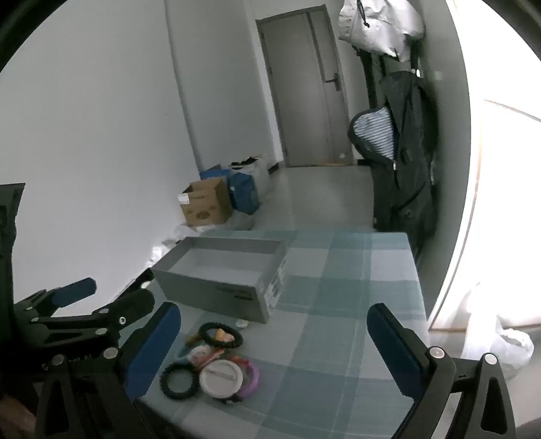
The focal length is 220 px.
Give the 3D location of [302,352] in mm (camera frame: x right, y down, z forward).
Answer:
(34, 140, 205)

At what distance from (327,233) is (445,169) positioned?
0.317 m

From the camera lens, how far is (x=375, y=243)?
1.166 ft

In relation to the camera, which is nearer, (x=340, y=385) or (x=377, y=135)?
(x=340, y=385)

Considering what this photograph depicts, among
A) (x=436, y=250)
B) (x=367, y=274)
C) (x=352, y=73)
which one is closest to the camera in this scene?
(x=367, y=274)

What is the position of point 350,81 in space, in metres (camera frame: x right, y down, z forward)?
(0.828, -1.492, 1.949)

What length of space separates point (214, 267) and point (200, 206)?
0.934 m

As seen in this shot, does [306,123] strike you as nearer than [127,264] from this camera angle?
No

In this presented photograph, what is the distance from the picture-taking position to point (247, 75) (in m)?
1.984

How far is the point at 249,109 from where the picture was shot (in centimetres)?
207.4

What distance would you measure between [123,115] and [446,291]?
4.812ft

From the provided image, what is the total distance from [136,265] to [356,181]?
1847 millimetres

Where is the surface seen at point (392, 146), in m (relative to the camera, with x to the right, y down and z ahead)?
(0.294, -0.184, 0.468)

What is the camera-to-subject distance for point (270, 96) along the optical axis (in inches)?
92.39

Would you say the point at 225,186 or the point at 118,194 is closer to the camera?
the point at 118,194

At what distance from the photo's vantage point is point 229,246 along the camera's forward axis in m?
0.350

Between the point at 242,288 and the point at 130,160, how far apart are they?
1099 mm

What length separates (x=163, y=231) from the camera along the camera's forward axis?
1.210m

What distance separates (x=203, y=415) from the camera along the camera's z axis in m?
0.146

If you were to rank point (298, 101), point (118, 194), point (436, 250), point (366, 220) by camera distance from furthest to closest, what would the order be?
point (298, 101) → point (366, 220) → point (118, 194) → point (436, 250)

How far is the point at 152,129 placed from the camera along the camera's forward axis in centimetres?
108.5

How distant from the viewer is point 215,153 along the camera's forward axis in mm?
1659

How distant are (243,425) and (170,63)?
1684mm
